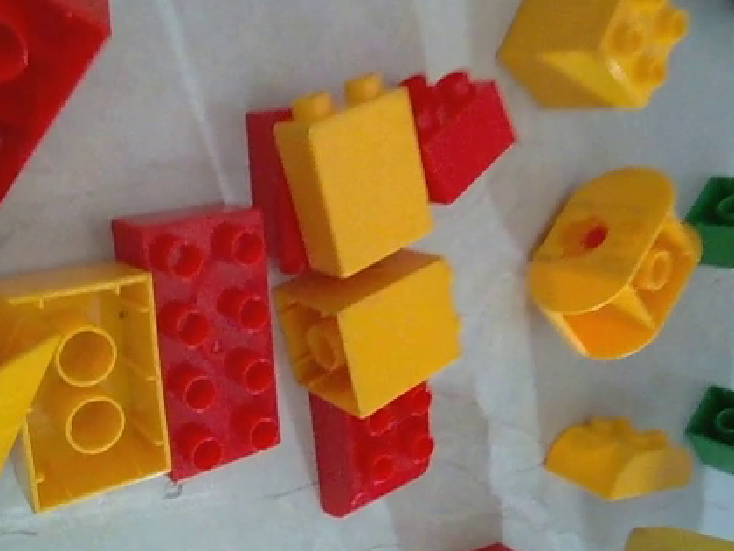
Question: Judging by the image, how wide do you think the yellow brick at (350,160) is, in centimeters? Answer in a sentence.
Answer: I'd say 3.4 cm.

